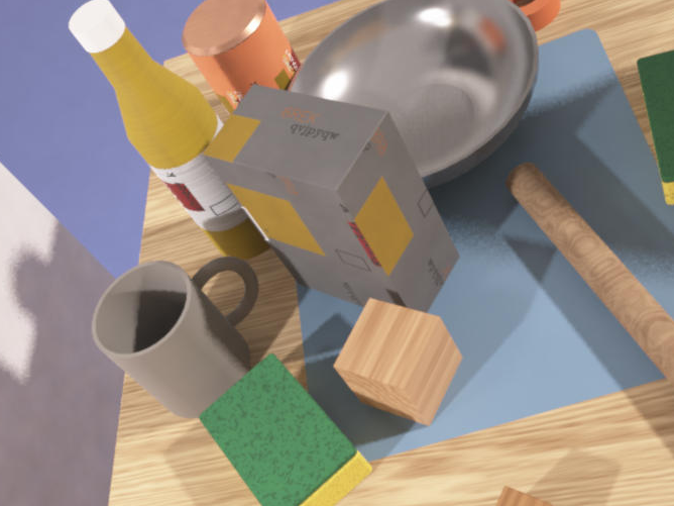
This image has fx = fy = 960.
Checking: how far is the sponge at (283, 440) from my camera right now? Spell it out.
Six hundred two millimetres.
What distance separates the surface at (600, 10) from the camera? Spell it out.
Seven hundred fifty-nine millimetres.
need distance the surface at (420, 139) to the box at (335, 197)
Spell it out.
Two hundred seventeen millimetres.
In three-dimensional space, how far apart are the can at (238, 47) and the bottle at (167, 127)? Spell it out.
One hundred twenty-six millimetres.
Given the box at (335, 197) and the can at (238, 47), return the one farther from the camera.
The can.
How far back from the bottle at (167, 127) is the surface at (420, 139) along the optical axis? Spell it out.
One hundred seven millimetres.
